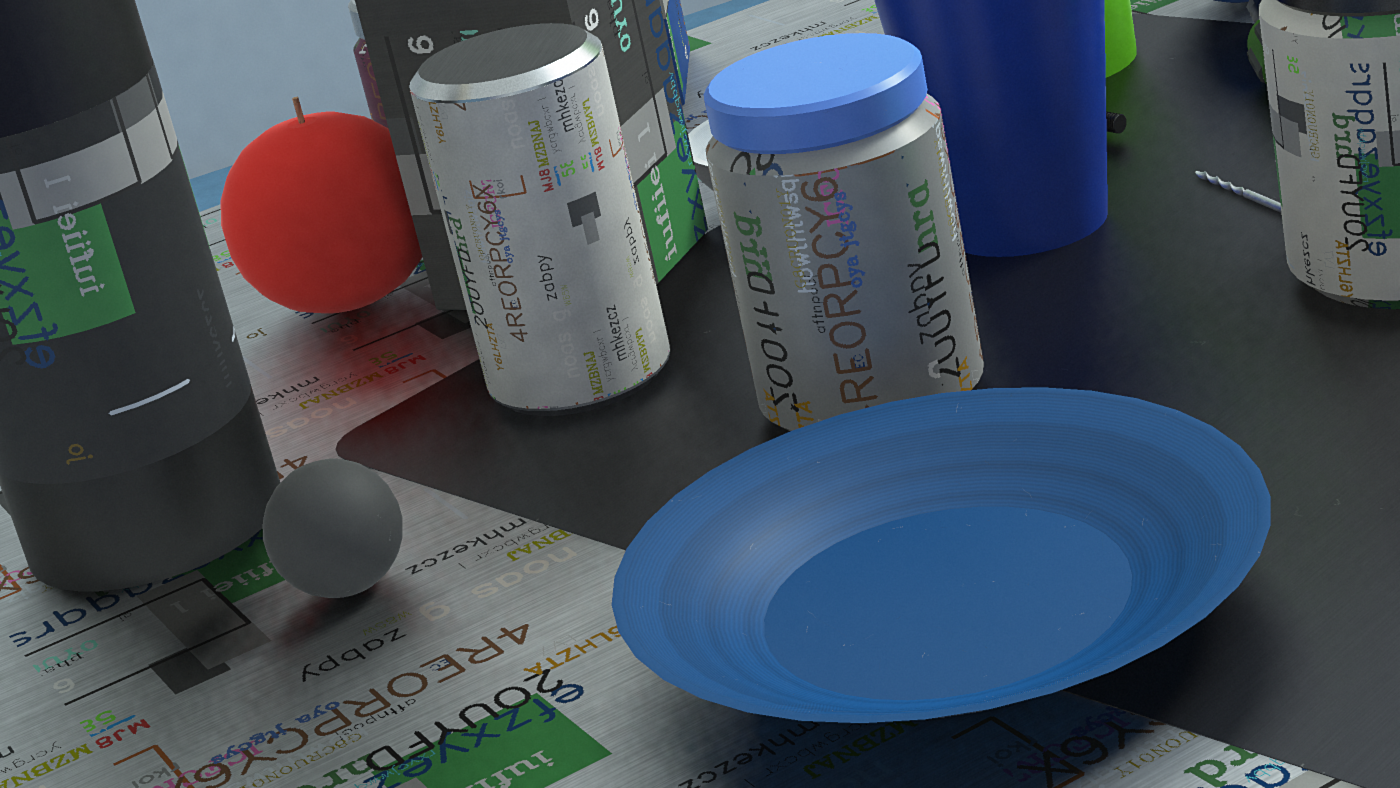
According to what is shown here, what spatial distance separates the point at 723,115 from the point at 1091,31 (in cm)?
17.9

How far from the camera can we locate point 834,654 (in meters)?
0.698

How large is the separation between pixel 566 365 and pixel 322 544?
134mm

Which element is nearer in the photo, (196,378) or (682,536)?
(682,536)

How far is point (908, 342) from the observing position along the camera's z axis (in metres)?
0.802

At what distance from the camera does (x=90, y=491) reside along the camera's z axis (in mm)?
817

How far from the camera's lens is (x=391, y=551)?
784 mm

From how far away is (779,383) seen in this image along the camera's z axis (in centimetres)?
81.8

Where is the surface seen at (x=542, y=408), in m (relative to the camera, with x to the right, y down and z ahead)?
(-0.054, 0.005, 0.881)

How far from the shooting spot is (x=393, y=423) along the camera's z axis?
35.72 inches

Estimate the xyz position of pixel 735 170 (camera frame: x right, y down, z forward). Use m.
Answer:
(0.011, -0.069, 0.789)

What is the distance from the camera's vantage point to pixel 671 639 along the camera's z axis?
27.39 inches

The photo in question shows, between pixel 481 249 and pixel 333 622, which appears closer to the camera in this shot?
pixel 333 622

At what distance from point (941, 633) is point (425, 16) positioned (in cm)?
35.4

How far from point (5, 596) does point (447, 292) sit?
223 millimetres

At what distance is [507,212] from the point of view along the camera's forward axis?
2.786 ft

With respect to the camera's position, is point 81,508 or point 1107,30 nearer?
point 81,508
